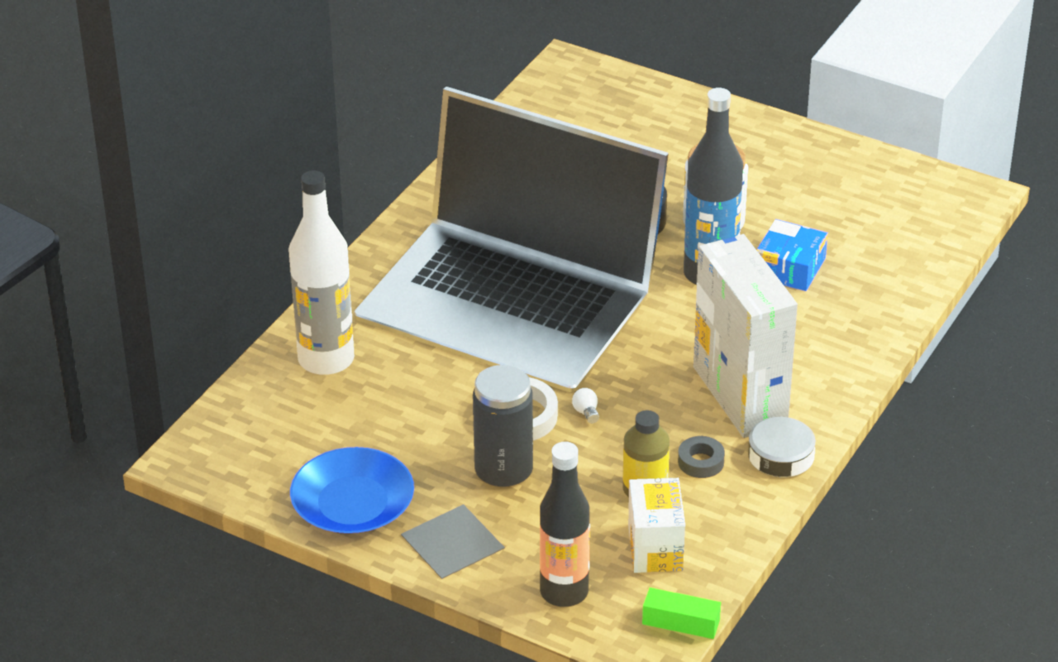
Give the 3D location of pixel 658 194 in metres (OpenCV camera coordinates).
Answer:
(0.175, -0.185, 3.582)

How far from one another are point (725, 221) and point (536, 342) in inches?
12.15

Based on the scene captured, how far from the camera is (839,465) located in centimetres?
341.4

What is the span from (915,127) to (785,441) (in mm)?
1319

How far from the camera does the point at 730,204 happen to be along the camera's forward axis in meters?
3.588

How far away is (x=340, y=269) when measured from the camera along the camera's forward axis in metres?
3.442

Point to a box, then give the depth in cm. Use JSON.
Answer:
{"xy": [656, 525], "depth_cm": 320.7}

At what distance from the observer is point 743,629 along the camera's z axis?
444.3 cm

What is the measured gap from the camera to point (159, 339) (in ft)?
14.962

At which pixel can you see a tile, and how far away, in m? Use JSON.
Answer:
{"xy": [452, 541], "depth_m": 3.295}

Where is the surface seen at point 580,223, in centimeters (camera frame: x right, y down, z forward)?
(7.2, -14.8, 365.8)

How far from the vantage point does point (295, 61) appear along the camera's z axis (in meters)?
4.671

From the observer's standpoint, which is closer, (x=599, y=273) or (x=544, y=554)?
(x=544, y=554)

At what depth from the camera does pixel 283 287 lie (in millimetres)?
4900

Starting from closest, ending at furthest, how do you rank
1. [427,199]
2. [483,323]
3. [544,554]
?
[544,554], [483,323], [427,199]

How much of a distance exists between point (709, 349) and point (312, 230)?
0.544 m

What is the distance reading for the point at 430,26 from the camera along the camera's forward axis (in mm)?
5832

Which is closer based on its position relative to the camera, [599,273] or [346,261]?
[346,261]

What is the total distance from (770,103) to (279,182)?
50.94 inches
